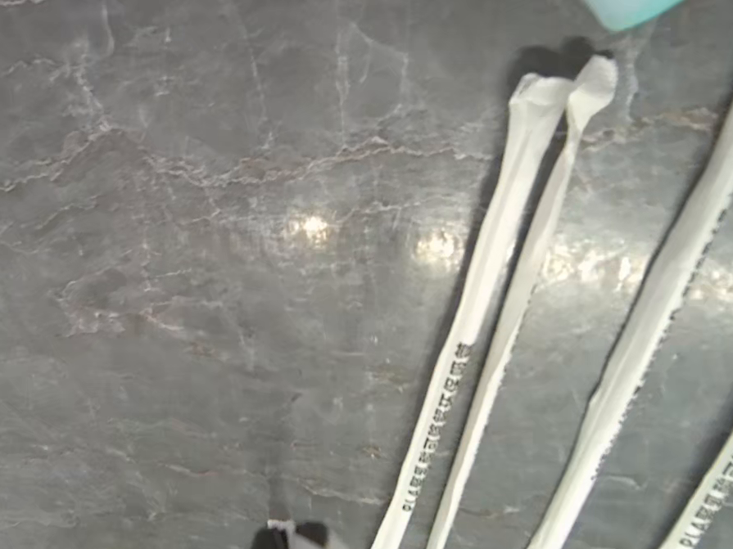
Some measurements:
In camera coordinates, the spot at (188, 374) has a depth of 0.219 m.
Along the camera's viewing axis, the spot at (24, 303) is 0.208 m out.
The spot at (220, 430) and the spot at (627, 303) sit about 0.161 m from each other.
